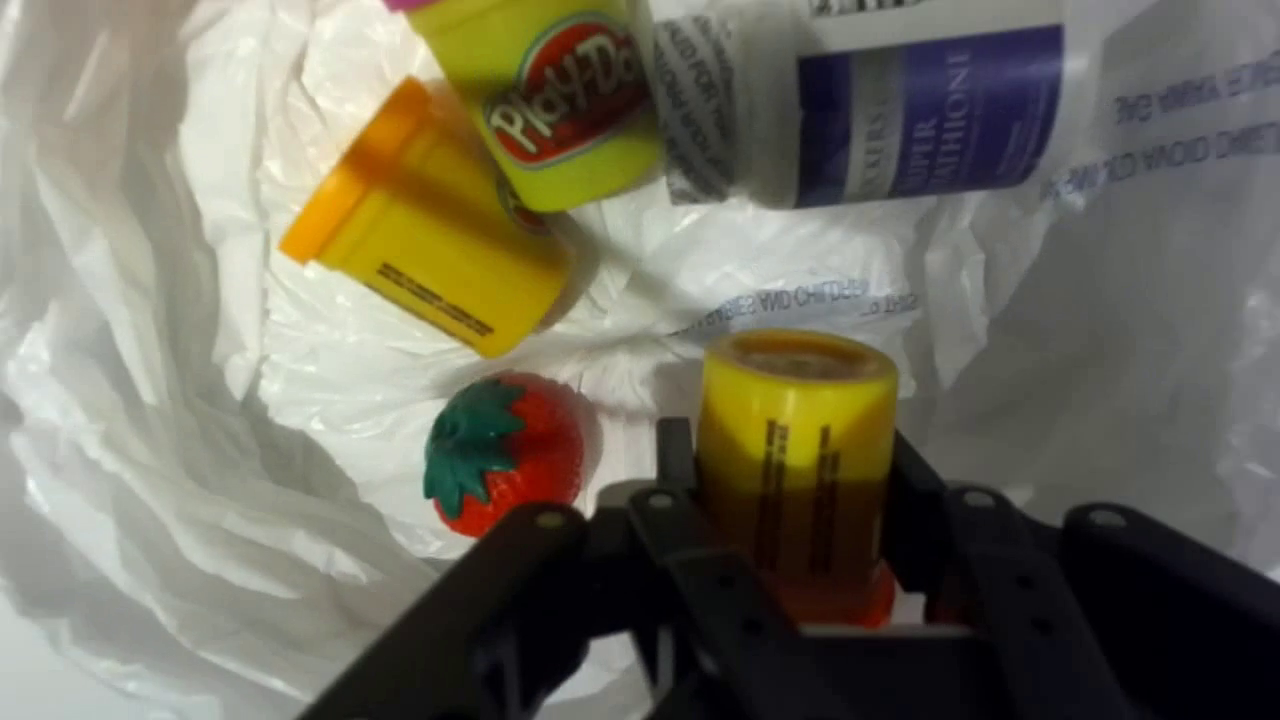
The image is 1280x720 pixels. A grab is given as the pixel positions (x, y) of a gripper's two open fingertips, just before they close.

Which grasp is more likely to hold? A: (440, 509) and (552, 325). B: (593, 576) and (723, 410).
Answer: A

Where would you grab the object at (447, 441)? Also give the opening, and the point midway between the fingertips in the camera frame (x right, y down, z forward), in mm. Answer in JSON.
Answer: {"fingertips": [[388, 358], [643, 499]], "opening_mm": 86, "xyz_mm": [-36, 20, 216]}

